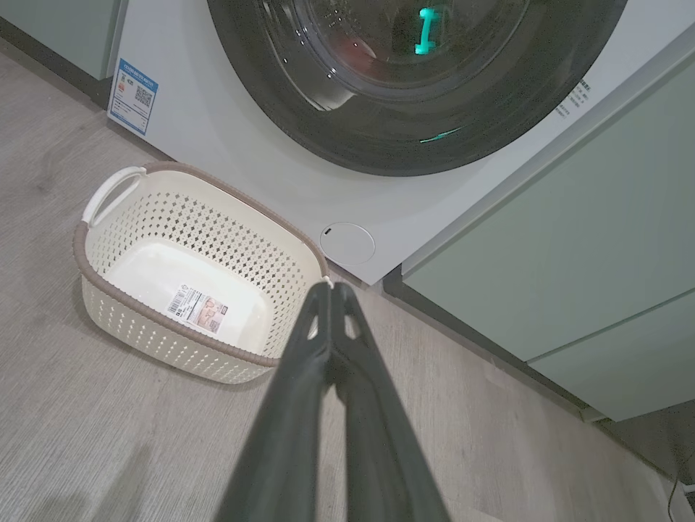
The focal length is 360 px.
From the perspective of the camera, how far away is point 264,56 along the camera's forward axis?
0.478 metres

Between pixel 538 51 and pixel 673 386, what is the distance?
95.5cm

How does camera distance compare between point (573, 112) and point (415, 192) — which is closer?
point (573, 112)

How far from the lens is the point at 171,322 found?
0.372m

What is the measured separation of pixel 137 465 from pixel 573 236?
2.405ft

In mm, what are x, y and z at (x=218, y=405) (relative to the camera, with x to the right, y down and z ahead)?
(-182, 203, 500)

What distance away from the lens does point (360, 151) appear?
53.6 cm

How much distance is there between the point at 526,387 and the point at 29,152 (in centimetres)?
125.4

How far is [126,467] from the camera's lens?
15.96 inches

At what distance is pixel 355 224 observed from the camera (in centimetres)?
69.1

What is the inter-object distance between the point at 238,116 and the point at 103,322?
370mm

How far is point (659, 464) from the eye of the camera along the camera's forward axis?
1232mm

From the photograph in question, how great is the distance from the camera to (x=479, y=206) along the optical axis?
0.630 meters

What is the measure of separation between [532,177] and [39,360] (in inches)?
28.61

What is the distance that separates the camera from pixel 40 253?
1.556ft

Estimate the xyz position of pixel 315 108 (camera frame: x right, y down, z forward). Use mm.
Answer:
(-47, -222, 511)

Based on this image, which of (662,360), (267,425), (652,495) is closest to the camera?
(267,425)

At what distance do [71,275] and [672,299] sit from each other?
104.9 cm

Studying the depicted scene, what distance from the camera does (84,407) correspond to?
41.0cm

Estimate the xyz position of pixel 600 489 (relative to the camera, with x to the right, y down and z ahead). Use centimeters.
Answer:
(68.9, 62.1, 95.7)

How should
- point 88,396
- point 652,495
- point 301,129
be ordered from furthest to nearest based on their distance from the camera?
point 652,495
point 301,129
point 88,396

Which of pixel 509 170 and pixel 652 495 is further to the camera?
pixel 652 495

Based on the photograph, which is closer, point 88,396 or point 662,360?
point 88,396
